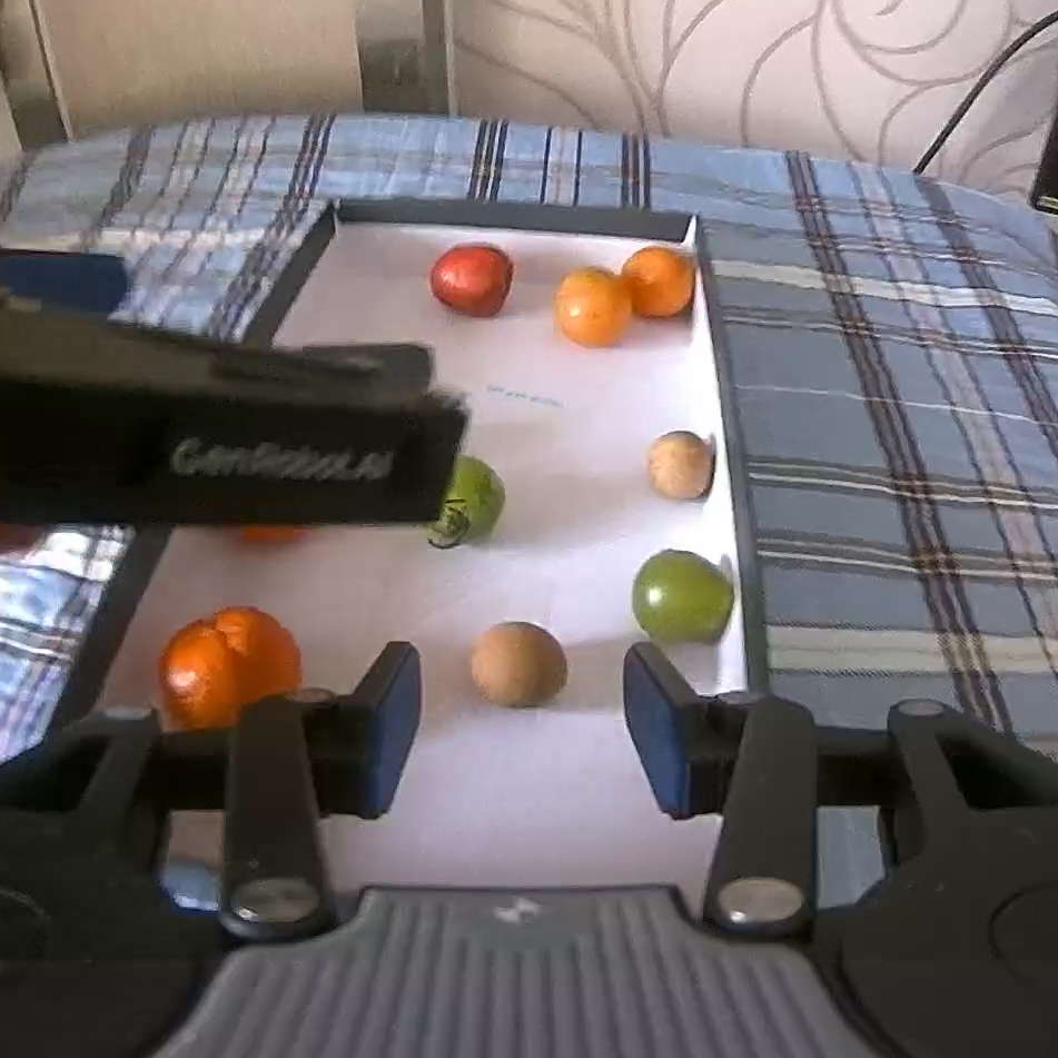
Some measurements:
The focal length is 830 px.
the depth at the plaid-covered bed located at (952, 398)?
32.8 centimeters
How much distance separates the camera from the brown fruit located at (518, 663)?
21.5 centimeters
I'd like to know the width of the brown fruit located at (518, 663).
2.6 centimeters
Between the tan fruit located at (679, 464) and the white tray located at (507, 799), what's the distance?
12.4 centimeters
